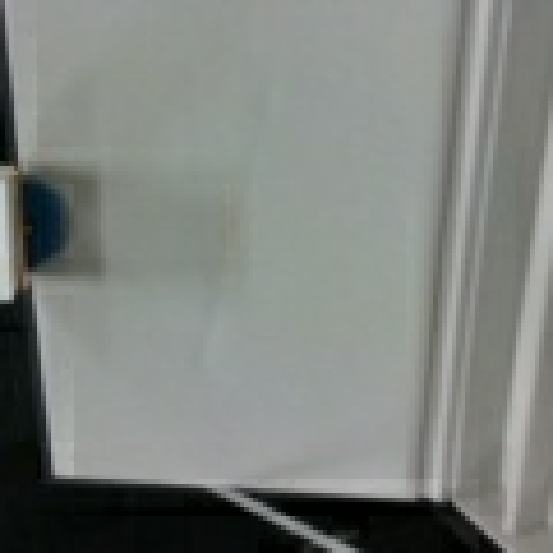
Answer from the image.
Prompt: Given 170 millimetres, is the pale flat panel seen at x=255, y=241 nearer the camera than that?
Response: no

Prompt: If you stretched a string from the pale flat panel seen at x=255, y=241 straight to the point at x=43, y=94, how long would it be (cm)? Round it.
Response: ~10 centimetres

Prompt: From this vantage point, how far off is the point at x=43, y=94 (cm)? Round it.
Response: Somewhere near 27 centimetres.

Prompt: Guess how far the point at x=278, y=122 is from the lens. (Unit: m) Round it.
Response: 0.26 metres, roughly.

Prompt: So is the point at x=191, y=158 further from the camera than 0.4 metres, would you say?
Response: no

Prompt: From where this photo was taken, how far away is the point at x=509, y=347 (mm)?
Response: 292 millimetres.

